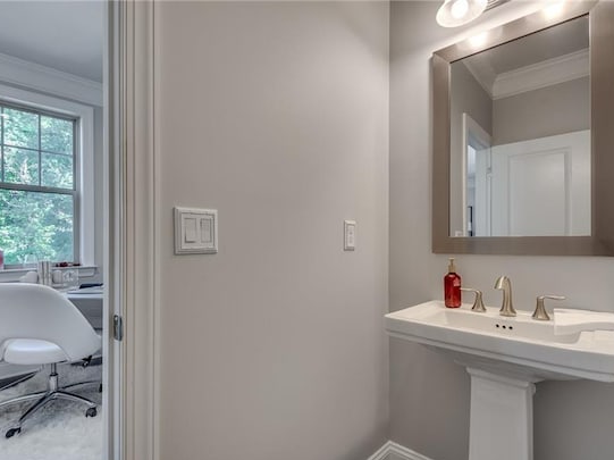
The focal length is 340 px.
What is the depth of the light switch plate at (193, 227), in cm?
92.0
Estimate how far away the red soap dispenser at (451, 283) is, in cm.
141.3
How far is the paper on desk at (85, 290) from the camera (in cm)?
240.4
